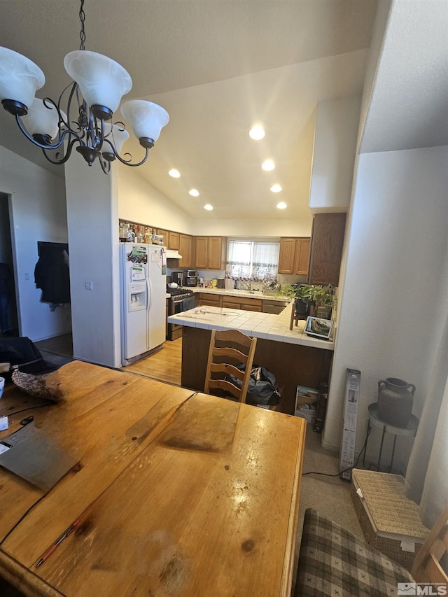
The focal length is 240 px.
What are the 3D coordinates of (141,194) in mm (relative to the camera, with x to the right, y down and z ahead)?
(-1403, -1779, 4098)

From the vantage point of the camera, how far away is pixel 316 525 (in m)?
1.01

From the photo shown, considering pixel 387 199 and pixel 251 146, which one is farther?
pixel 251 146

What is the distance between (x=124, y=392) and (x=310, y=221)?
465 cm

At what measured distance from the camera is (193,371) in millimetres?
2650

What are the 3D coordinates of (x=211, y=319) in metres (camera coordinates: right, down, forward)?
(-0.14, 0.22, 2.56)

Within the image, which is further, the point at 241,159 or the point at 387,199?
the point at 241,159

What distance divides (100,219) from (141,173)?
1408mm

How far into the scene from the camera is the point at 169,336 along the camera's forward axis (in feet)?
15.2

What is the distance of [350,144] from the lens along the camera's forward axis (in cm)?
206

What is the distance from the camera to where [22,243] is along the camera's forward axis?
3.86m

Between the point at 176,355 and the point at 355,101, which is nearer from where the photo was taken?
the point at 355,101

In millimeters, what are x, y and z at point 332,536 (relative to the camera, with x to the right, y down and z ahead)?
(438, 964, 973)

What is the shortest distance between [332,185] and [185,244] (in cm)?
379

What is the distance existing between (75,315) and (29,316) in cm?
124

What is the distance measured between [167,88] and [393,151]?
211 centimetres

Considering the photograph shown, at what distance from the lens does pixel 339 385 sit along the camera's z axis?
6.38 feet

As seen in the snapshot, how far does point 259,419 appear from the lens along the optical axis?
1.21 meters

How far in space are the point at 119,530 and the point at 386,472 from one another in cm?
206

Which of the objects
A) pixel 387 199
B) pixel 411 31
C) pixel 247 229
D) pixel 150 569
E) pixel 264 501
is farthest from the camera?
pixel 247 229

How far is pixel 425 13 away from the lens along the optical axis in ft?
3.19

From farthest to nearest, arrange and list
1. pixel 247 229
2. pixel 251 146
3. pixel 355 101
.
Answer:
pixel 247 229
pixel 251 146
pixel 355 101

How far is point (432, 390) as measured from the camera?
4.20ft
